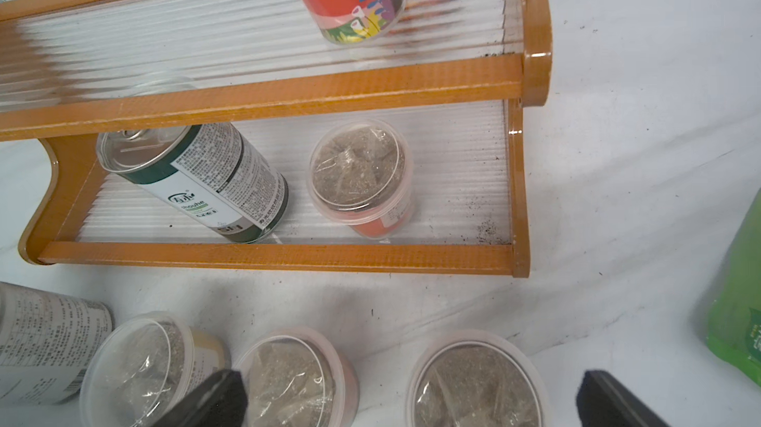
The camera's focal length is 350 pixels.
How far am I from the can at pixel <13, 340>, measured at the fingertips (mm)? My estimate: 337 millimeters.
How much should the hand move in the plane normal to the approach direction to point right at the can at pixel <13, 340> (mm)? It's 293 millimeters left and 117 millimeters down in the gripper's frame.
